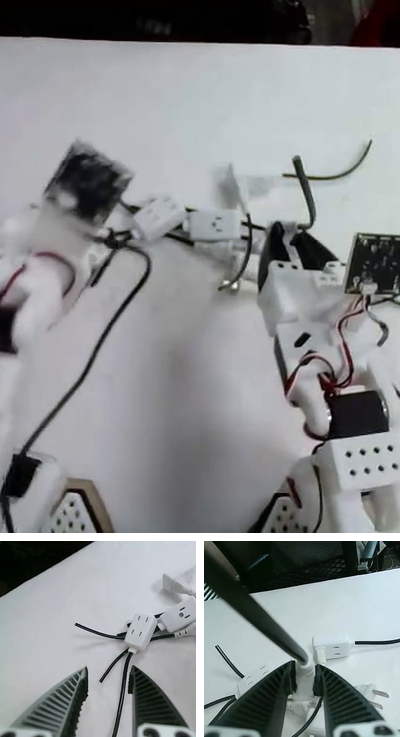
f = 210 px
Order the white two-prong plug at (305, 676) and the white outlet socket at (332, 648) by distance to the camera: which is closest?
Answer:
the white two-prong plug
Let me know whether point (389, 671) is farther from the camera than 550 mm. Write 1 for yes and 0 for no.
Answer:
0
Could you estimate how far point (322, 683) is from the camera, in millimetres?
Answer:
116 mm
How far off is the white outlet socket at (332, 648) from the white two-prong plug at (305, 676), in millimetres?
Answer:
158 mm
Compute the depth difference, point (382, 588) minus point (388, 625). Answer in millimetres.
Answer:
65 mm
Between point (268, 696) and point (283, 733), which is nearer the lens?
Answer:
point (268, 696)
